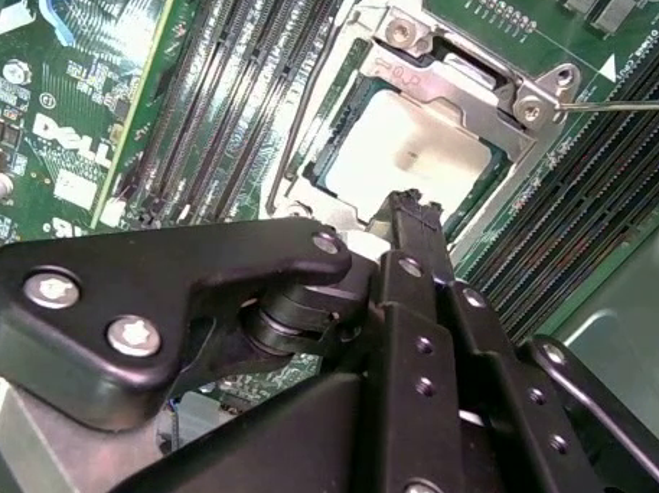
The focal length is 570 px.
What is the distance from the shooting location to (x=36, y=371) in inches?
2.67

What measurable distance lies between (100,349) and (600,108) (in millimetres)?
145

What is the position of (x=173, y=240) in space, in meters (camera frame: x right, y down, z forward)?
(-0.025, -0.001, 0.094)

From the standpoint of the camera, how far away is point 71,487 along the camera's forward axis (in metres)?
0.063

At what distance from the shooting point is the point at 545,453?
78 mm

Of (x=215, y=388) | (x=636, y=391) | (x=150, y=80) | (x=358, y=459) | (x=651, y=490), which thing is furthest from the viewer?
(x=215, y=388)

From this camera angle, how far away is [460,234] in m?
0.200

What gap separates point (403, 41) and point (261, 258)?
0.094 m

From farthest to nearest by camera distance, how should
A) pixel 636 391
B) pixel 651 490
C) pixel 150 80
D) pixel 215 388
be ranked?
pixel 215 388, pixel 636 391, pixel 150 80, pixel 651 490

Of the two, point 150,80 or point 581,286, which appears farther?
point 581,286

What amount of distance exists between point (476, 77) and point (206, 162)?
90 millimetres

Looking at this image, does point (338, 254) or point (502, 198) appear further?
point (502, 198)

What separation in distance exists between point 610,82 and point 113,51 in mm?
152

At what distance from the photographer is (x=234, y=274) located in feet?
0.307

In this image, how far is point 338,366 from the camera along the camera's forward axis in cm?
11.0

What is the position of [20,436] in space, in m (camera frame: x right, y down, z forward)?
(-0.037, 0.023, 0.069)

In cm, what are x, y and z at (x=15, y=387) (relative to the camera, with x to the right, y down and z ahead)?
(-3.8, 1.7, 7.0)

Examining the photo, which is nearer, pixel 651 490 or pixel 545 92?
pixel 651 490

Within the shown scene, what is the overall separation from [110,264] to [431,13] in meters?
0.124

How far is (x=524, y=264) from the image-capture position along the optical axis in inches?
8.04

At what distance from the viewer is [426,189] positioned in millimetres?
185

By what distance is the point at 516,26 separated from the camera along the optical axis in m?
0.164

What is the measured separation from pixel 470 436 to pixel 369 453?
0.089ft
